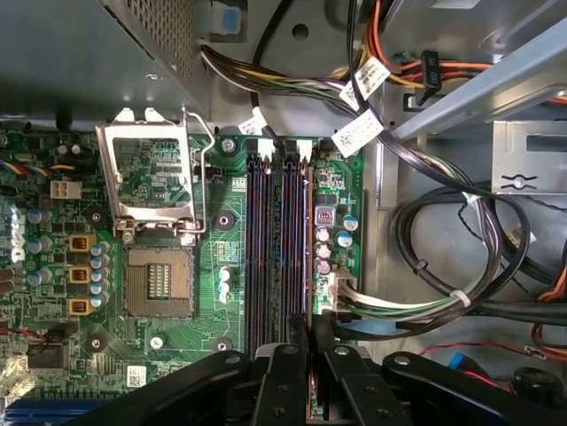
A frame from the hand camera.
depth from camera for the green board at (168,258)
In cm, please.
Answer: about 20.4 centimetres
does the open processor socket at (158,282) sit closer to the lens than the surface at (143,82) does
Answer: no
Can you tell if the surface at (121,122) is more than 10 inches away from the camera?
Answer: no
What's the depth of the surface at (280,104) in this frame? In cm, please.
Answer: about 21.1 centimetres
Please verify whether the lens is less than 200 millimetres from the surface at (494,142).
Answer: yes
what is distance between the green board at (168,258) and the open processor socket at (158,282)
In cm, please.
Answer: about 1.6 centimetres
